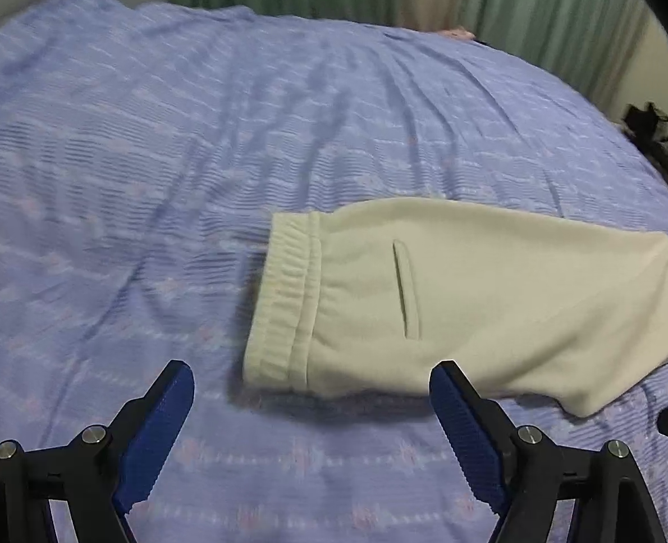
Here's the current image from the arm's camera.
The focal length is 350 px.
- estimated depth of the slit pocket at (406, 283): 11.9 in
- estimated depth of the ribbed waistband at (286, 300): 10.5 in
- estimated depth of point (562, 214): 17.1 in
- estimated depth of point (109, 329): 10.6 in
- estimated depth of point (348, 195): 15.2 in
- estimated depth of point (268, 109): 19.3 in
